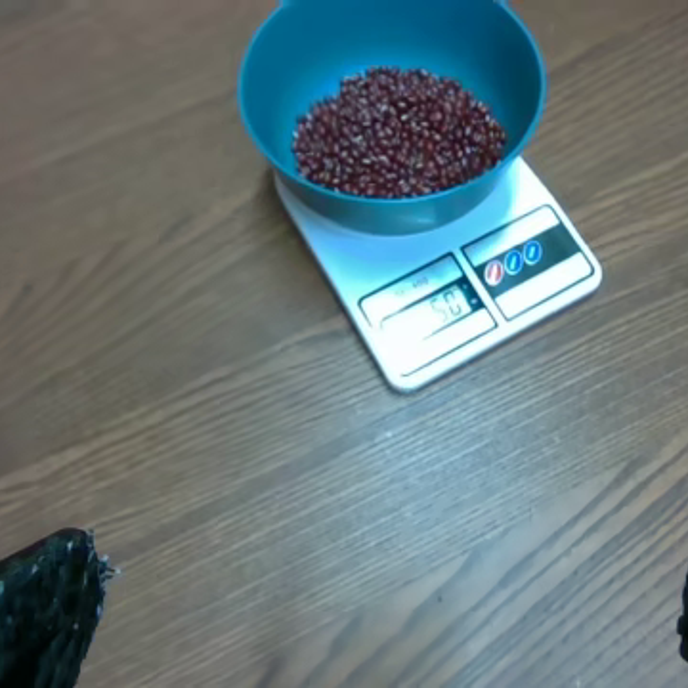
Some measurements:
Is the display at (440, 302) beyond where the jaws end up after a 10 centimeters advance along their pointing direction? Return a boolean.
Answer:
true
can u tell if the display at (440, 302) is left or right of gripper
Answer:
Should be right.
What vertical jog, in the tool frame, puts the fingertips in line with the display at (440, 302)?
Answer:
The gripper should go 7.1 centimeters down.
